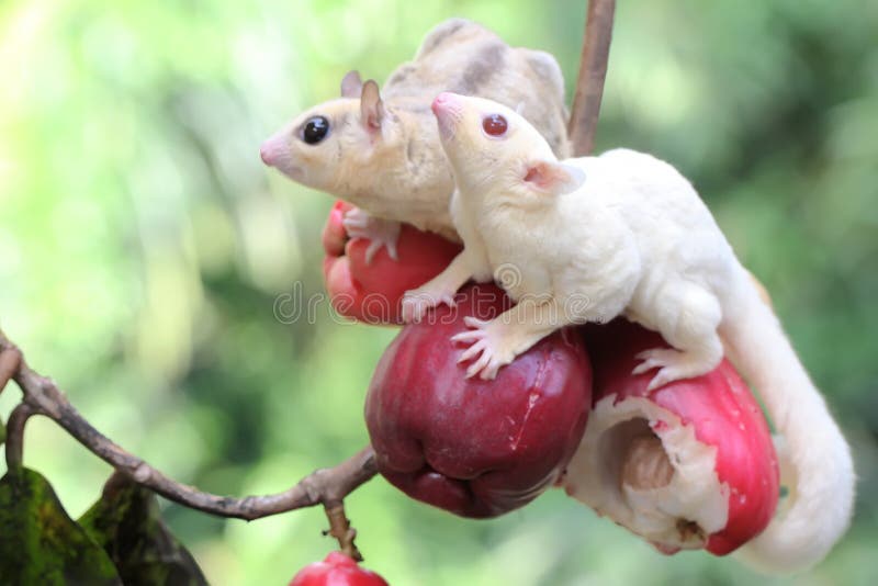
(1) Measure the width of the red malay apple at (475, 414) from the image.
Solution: around 6.0 cm
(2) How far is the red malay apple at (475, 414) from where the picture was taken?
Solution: around 47.1 cm
